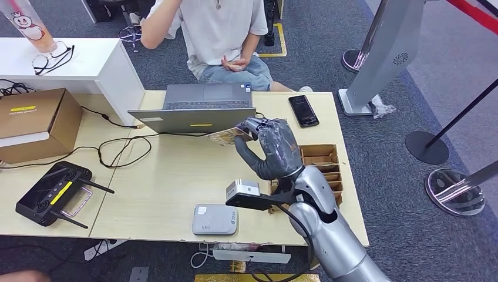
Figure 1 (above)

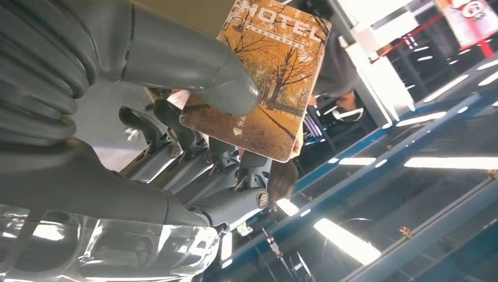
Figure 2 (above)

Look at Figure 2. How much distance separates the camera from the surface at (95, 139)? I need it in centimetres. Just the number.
328

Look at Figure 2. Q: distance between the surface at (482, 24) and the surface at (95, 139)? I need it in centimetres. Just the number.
372

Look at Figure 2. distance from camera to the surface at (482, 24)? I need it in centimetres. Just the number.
57

